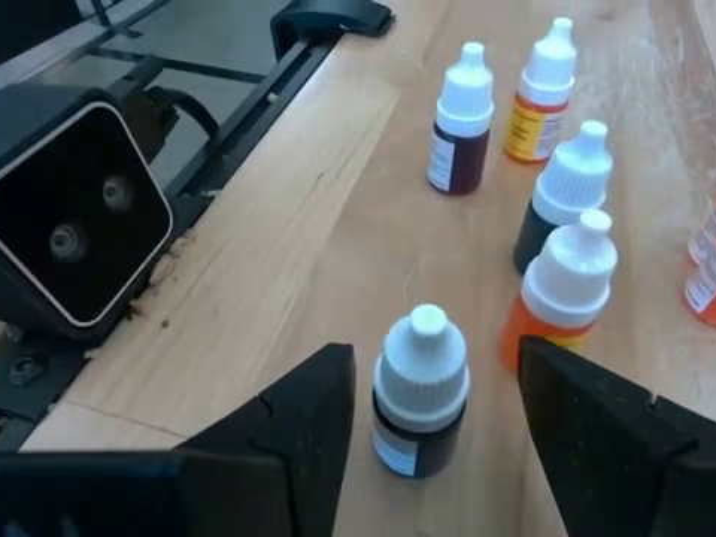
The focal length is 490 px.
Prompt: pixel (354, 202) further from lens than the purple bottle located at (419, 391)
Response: yes

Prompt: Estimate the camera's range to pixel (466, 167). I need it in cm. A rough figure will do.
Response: 16 centimeters

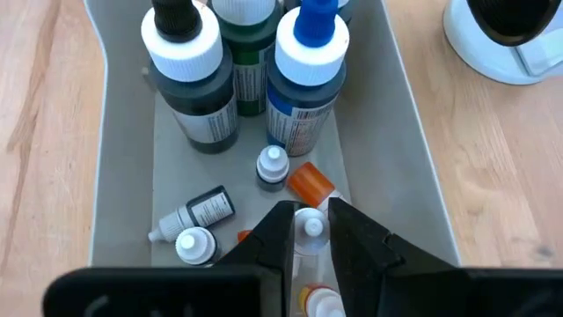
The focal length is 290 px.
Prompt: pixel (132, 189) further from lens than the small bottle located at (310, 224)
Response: yes

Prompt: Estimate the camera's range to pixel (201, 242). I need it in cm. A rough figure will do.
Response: 13 centimeters

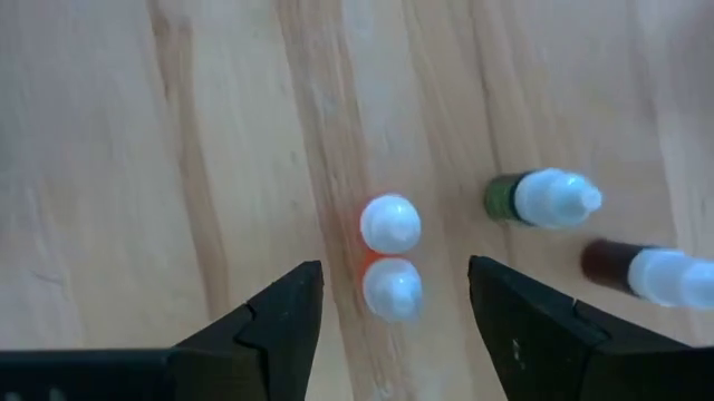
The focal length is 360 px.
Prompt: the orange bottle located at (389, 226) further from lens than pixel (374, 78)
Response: no

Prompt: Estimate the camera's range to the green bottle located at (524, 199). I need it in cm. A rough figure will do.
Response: 11 centimeters

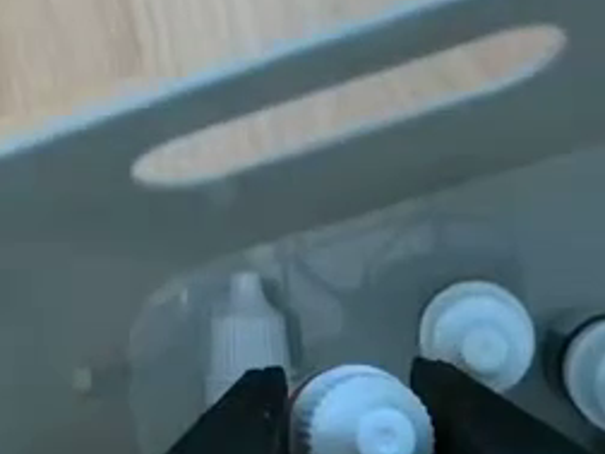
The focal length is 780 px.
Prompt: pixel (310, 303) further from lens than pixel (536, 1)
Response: yes

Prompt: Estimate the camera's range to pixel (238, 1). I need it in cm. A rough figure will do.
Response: 17 centimeters

